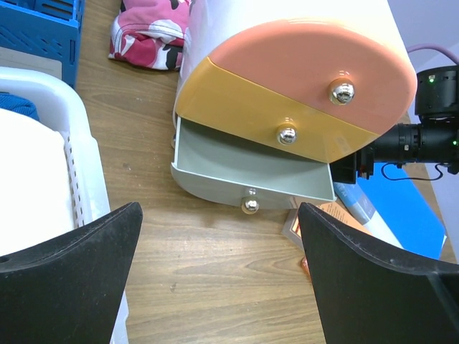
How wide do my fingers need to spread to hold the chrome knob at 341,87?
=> Around 2.0 cm.
